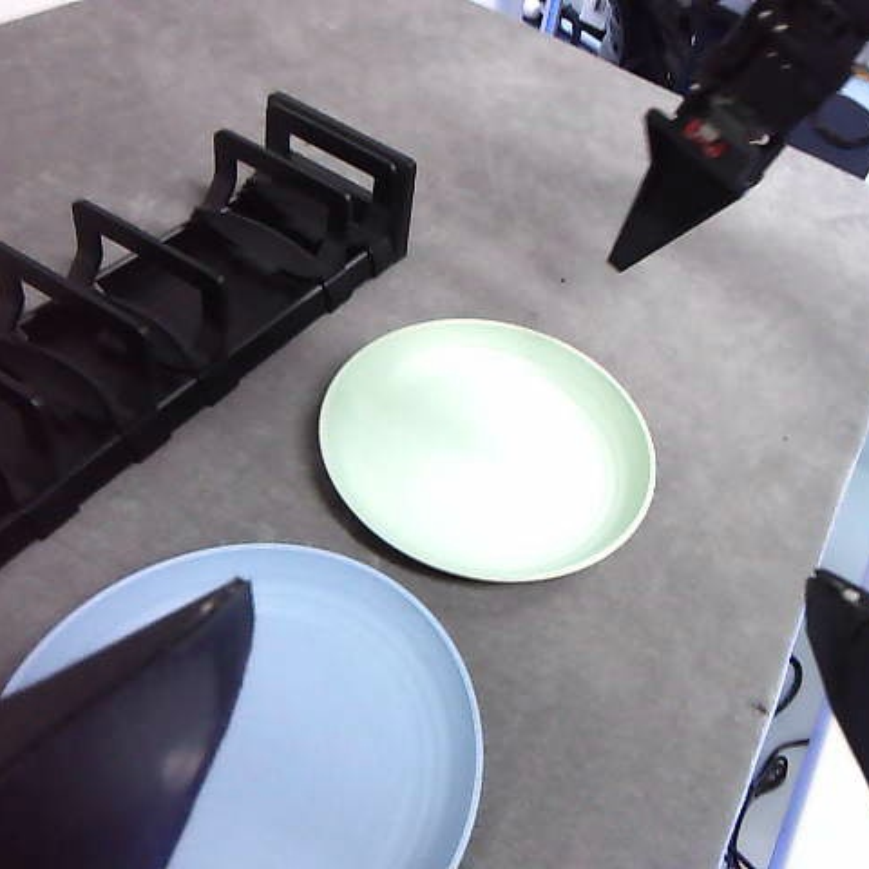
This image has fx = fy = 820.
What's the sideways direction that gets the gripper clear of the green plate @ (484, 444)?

right

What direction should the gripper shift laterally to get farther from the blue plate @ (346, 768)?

right

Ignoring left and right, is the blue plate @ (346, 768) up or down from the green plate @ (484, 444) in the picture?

down

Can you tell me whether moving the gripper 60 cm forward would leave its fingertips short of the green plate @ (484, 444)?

Nope.

